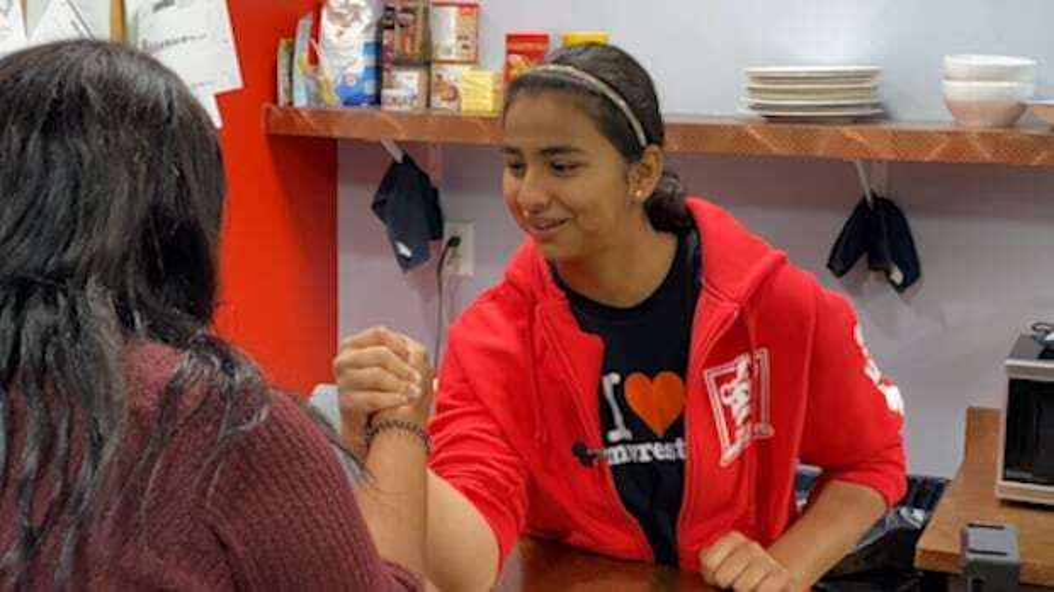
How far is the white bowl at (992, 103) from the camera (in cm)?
243.6
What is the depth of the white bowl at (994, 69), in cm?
242.8
